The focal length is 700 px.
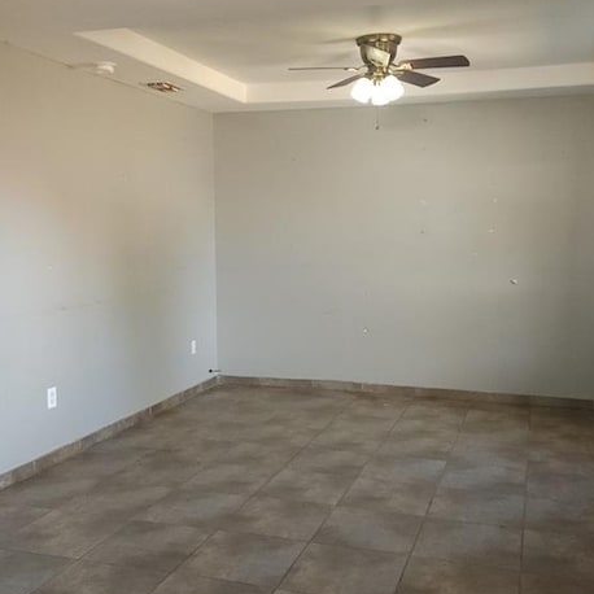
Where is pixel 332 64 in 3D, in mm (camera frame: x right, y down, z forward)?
(244, -1593, 4923)

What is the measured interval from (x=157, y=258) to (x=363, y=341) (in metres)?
1.89

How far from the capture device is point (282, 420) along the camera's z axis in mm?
5185

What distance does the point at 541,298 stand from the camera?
551 cm

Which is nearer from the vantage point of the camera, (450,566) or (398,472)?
(450,566)

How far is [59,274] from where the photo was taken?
13.9 feet

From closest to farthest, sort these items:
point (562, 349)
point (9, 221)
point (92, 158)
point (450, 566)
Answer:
point (450, 566), point (9, 221), point (92, 158), point (562, 349)

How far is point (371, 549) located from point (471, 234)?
10.6 feet

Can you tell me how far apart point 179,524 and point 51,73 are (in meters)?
2.63

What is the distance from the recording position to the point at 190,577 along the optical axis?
2.82m

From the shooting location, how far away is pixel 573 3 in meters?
3.53

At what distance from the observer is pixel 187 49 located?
4461mm

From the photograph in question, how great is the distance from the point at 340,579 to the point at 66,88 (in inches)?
125

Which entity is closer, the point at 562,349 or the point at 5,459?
the point at 5,459

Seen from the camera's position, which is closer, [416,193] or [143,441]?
[143,441]

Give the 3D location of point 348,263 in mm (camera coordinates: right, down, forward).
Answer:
(433, -276, 5976)

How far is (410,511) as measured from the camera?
11.5 feet

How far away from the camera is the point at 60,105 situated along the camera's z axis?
13.7 feet

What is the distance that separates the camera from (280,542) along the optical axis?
10.3ft

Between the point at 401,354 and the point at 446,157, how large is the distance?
64.6 inches

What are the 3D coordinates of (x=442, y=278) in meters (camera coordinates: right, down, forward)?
(1.19, -0.15, 5.74)

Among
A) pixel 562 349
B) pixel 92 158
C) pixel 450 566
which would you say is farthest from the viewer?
pixel 562 349

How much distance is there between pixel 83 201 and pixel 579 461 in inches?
136
